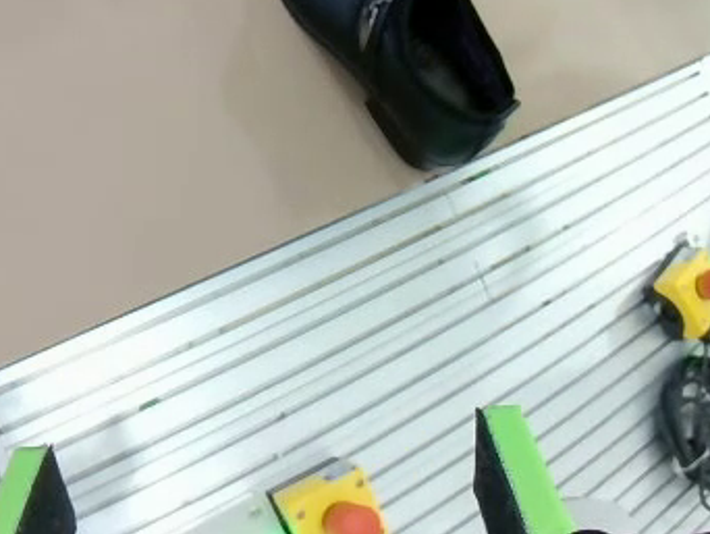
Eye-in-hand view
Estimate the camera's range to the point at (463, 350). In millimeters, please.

731 mm

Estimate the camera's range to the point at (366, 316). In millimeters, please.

692 mm

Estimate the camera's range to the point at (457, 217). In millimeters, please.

744 mm

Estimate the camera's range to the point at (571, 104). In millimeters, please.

649 mm

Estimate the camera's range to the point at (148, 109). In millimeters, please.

490 mm

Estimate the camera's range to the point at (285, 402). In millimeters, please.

652 mm

